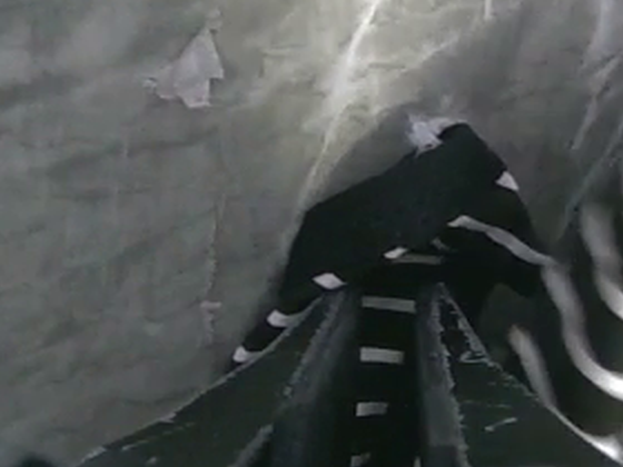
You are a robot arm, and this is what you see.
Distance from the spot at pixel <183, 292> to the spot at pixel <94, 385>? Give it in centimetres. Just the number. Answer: 1.8
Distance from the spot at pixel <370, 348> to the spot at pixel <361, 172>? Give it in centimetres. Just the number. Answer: 2.9
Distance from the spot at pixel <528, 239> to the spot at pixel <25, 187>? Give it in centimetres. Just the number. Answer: 8.7
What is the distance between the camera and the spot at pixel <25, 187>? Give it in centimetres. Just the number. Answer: 11.2
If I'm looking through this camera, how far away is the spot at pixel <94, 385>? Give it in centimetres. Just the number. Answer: 13.2
